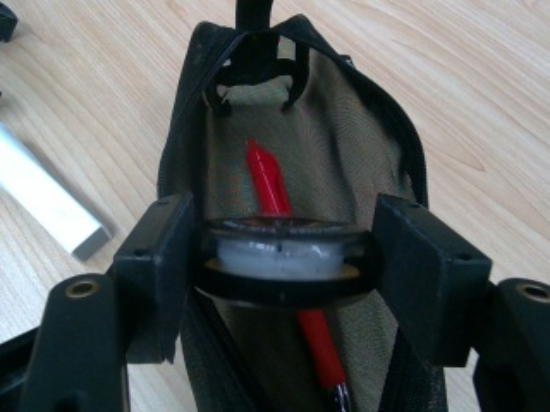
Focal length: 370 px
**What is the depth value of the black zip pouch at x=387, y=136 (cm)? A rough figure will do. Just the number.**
15

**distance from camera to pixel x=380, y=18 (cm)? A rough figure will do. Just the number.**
29

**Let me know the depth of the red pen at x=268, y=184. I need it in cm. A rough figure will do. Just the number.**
20

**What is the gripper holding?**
A dark, round disc-like object

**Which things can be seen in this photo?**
A dark round object, a gripper, an open zip pouch, a red pen and a white bar-shaped object on a wood-grain surface are in view.

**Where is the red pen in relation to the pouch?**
The red pen is inside the open pouch.

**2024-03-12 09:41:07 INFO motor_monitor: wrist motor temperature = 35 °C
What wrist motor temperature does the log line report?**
The log line reports a wrist motor temperature of 35 °C.

